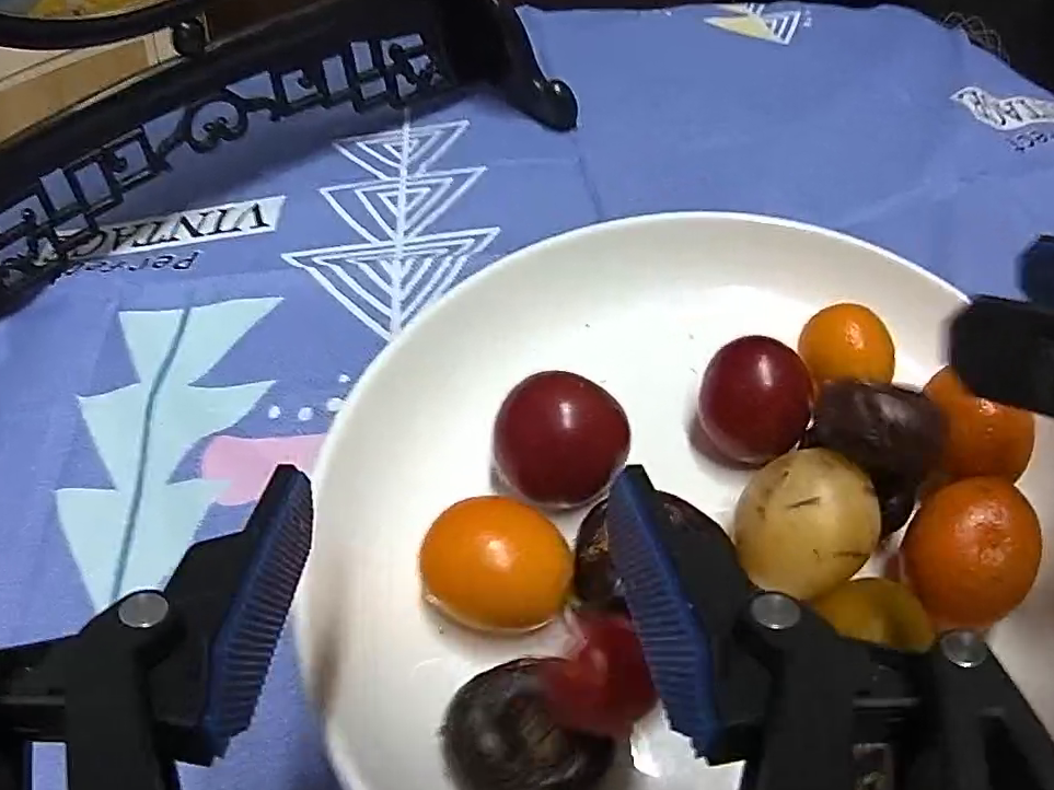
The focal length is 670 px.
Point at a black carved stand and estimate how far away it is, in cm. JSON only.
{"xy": [8, 220], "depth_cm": 30.9}
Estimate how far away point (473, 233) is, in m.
0.322
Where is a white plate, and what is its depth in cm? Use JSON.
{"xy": [664, 274], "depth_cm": 24.8}
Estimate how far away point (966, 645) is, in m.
0.060
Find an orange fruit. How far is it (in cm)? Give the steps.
Location: (495, 560)
Opposite edges: (419, 563), (571, 563)
Size in the image = 571 - 419 = 152 px
Actual size: about 3.9 cm
Distance from the camera = focal length * actual size / size in the image = 670 * 3.9 / 152 = 17.2 cm
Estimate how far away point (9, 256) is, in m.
0.319
